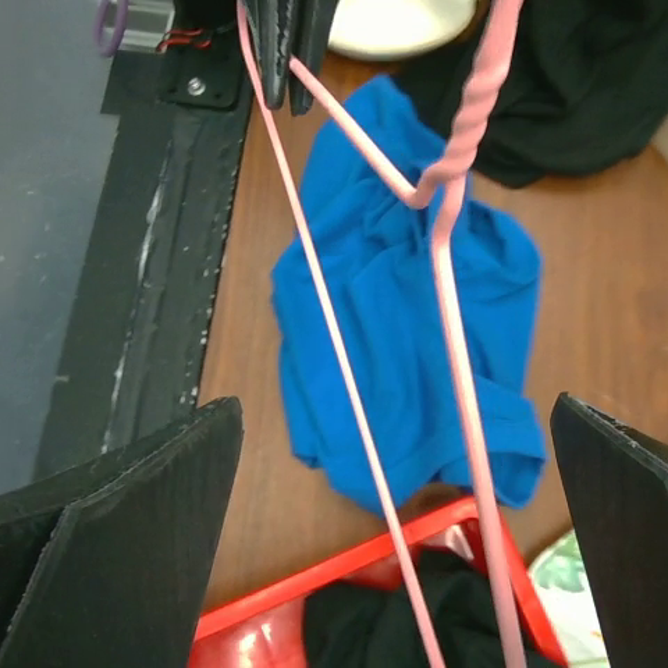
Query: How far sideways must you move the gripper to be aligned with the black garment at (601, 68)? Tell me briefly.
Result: Approximately 17.2 centimetres to the right.
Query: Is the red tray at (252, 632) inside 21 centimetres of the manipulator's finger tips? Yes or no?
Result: No
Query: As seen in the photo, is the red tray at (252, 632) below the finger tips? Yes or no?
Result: Yes.
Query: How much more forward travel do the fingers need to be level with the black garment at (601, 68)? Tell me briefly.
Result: Still 39.4 centimetres.
